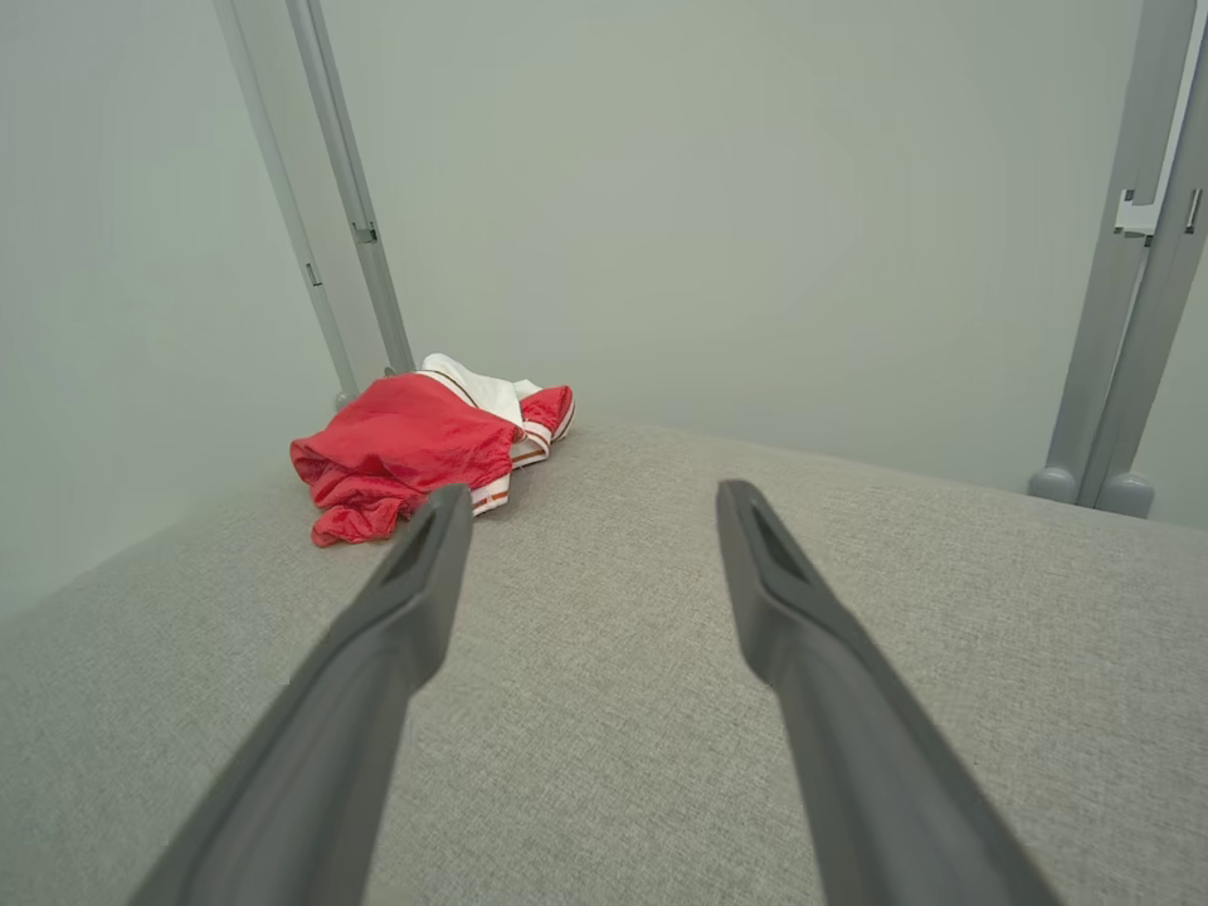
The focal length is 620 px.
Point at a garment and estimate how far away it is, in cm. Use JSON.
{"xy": [446, 425], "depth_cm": 41.2}
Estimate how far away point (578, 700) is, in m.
0.269
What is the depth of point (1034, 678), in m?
0.243
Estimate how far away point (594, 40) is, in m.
0.674
